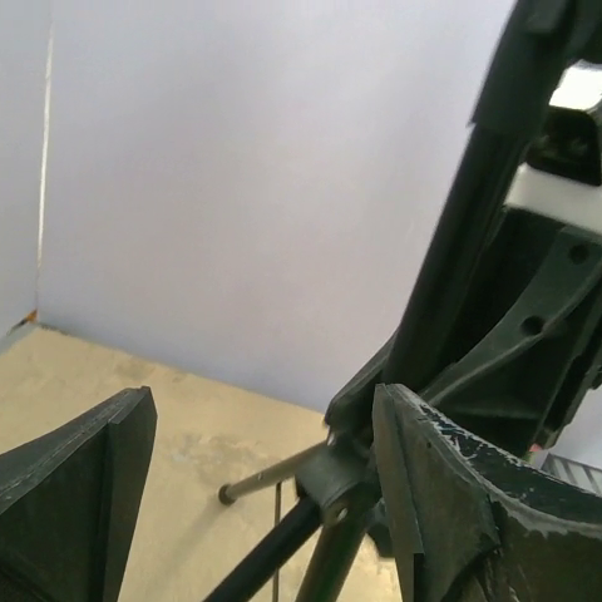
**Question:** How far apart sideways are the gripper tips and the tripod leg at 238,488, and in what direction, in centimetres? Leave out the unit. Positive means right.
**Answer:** -4.2

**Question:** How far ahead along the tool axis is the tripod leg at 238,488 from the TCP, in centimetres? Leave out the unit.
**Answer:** 13.0

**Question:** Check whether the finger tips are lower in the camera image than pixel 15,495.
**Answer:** no

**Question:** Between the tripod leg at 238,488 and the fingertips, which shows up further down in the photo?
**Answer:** the tripod leg at 238,488

